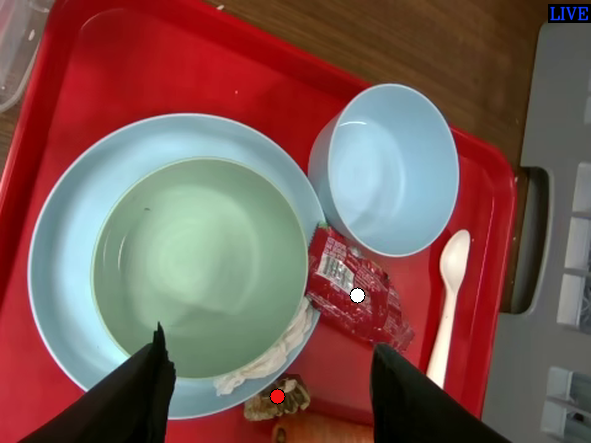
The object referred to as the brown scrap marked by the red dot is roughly 43 mm long.
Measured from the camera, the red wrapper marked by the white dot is 282 mm away.
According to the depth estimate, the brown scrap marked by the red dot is 270 mm from the camera.
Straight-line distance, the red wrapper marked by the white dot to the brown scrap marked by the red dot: 88 mm.
